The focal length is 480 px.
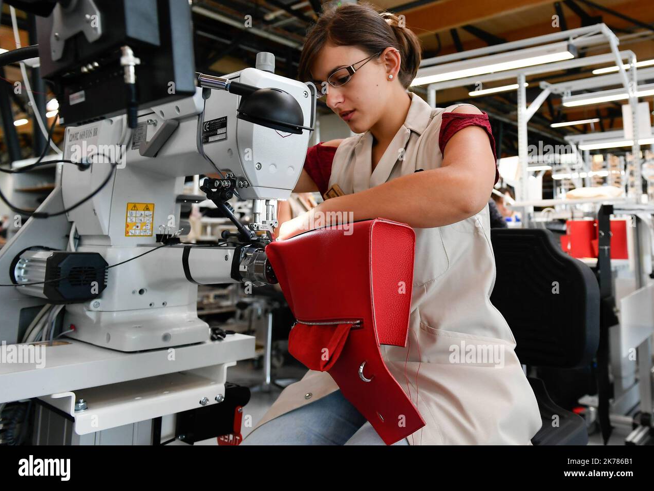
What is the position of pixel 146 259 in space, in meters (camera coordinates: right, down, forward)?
(-0.43, 0.03, 1.14)

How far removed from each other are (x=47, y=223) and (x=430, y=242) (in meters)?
0.94

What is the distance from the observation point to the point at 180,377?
1.20m

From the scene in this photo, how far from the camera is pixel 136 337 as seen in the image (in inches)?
40.7

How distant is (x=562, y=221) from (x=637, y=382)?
1604 mm

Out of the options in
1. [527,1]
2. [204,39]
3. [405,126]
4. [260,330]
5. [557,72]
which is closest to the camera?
[405,126]

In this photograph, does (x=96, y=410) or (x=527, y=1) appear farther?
(x=527, y=1)

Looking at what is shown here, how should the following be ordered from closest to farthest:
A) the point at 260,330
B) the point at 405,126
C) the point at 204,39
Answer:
the point at 405,126
the point at 260,330
the point at 204,39

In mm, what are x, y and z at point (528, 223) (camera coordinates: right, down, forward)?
(1491, -164, 3555)

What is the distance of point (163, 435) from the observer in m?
1.25

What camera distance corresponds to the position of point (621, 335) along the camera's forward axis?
8.40ft

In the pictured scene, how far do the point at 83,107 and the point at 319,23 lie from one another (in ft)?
1.93

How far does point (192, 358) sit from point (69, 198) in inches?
20.1

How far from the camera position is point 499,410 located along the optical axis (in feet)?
2.82

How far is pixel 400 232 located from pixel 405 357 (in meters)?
0.32

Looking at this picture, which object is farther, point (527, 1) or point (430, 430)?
point (527, 1)

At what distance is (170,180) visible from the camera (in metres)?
1.24

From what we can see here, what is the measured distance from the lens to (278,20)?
5.08m

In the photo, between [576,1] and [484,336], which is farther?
[576,1]

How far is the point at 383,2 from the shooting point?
4126 millimetres

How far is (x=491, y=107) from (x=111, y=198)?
931 centimetres

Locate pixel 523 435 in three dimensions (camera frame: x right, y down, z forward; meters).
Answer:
(0.37, 0.36, 0.90)

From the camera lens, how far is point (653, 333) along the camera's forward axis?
3.18 metres
